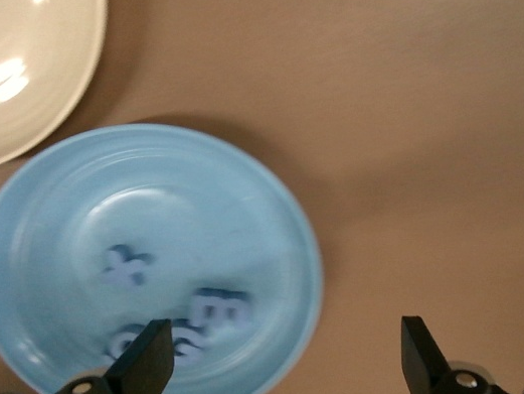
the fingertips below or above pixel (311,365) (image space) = Above
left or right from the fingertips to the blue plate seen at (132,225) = Left
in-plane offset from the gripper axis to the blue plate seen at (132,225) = Left 4 in, up 1 in
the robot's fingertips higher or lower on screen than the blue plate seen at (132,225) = Lower
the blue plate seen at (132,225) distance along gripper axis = 3 in
